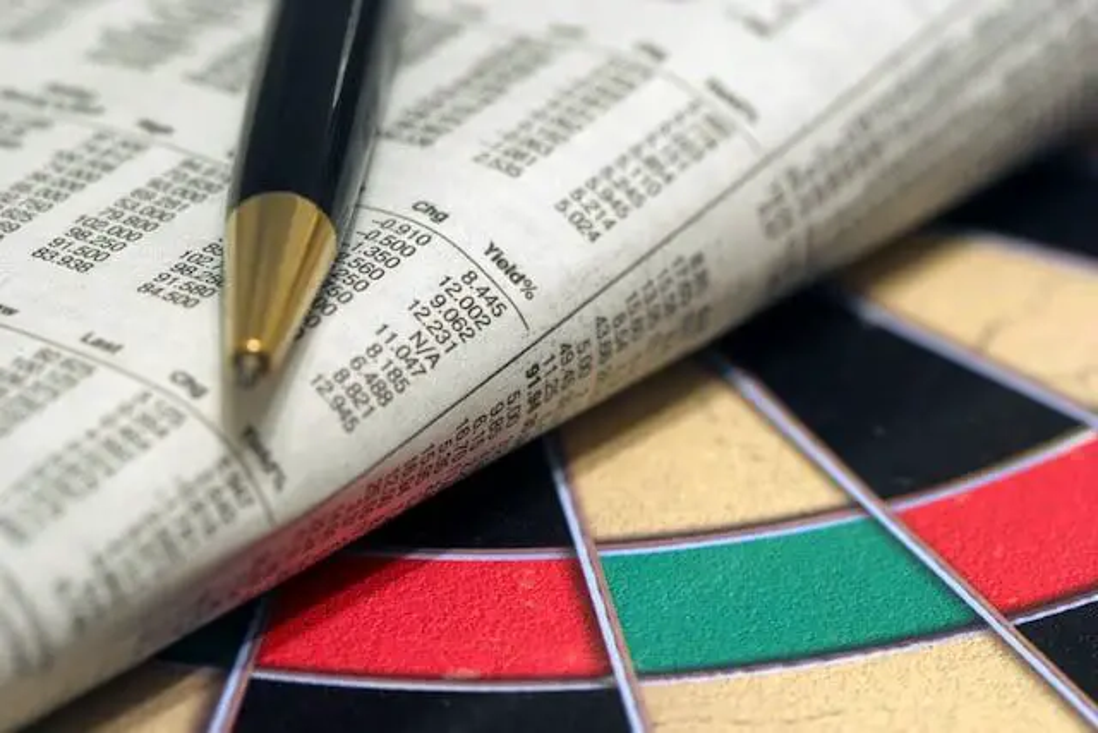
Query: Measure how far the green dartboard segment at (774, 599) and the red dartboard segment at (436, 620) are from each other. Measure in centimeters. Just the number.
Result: 3.0
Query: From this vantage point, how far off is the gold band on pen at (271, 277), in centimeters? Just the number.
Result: 17.6
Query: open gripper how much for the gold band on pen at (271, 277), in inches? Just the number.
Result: 0.3
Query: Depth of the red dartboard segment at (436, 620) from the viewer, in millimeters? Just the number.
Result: 184
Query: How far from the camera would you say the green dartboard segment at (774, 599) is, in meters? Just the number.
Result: 0.187
